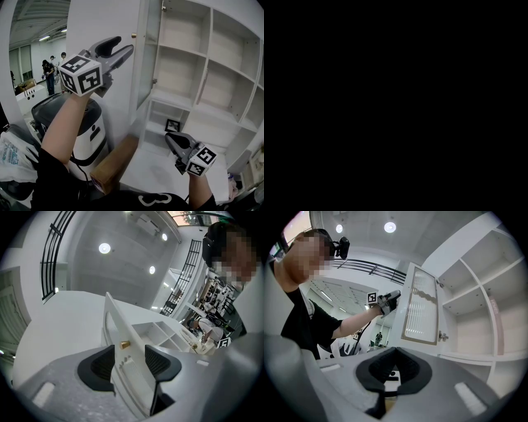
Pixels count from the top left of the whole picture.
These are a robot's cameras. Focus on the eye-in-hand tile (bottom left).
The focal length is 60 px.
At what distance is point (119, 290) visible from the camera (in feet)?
15.403

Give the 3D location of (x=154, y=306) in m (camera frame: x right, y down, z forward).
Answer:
(2.257, -0.990, 6.033)

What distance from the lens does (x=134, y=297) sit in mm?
5622

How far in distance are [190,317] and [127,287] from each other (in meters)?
6.641

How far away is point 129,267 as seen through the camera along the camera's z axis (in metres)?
3.905

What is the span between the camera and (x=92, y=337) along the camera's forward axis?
60.2 centimetres

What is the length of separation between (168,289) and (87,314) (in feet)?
21.976

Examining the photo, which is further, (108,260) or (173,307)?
(173,307)

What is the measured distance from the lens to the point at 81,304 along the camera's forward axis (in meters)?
1.044

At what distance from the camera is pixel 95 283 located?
357.8 cm

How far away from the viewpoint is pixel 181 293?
12.549ft

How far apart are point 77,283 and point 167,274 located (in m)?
7.142

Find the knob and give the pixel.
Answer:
[124,343]

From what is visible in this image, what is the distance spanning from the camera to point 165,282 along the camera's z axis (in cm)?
492.2

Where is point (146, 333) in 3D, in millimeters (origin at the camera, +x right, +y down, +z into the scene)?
(234, 288, 968)

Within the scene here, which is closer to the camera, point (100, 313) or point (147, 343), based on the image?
point (147, 343)

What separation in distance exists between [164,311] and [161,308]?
107.7 centimetres

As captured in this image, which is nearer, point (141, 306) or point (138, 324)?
point (138, 324)
